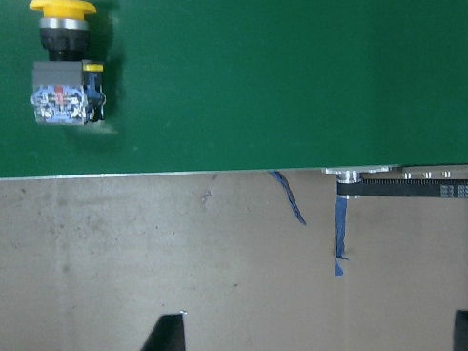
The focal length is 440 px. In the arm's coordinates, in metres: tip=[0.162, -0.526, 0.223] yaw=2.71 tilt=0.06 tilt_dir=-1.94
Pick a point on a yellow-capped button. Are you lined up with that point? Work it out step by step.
Yellow-capped button: at (63, 9)
Spot straight below the gripper: (299, 214)
Error right in the image ~ -0.153 m
Error up in the image ~ 0.154 m
Image right, in the arm's axes = (cos(yaw), sin(yaw)) = (cos(2.71), sin(2.71)) = (-0.908, 0.418)
Image up, in the arm's axes = (-sin(yaw), cos(yaw)) = (-0.418, -0.908)
Move = error right * image right + error up * image up = -0.153 * (-0.908, 0.418) + 0.154 * (-0.418, -0.908) = (0.075, -0.204) m
Target = tip + move = (0.162, -0.526) + (0.075, -0.204) = (0.237, -0.730) m
Distance to move = sqrt(0.075**2 + (-0.204)**2) = 0.217 m
Lined up (within 0.02 m)? 0.217 >= 0.02, so no
